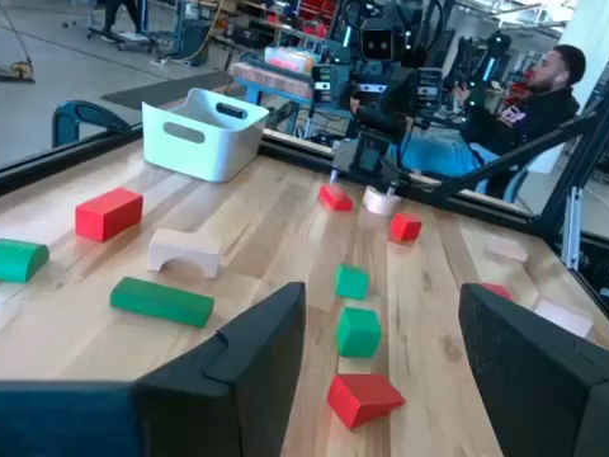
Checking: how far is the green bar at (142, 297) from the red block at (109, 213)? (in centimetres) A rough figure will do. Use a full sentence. The vector from the green bar at (142, 297) to the red block at (109, 213) has a length of 12 centimetres.
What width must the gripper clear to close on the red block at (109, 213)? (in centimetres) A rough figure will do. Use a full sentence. For the red block at (109, 213), the width is 4 centimetres.
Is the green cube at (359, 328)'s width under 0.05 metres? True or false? true
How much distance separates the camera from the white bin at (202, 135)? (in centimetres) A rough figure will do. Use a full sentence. Seen from the camera, the white bin at (202, 135) lies at a depth of 56 centimetres.
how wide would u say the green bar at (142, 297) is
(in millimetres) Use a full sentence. The green bar at (142, 297) is roughly 25 millimetres across.
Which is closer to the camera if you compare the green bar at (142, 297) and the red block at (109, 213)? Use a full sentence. Between the green bar at (142, 297) and the red block at (109, 213), the lens is nearest to the green bar.
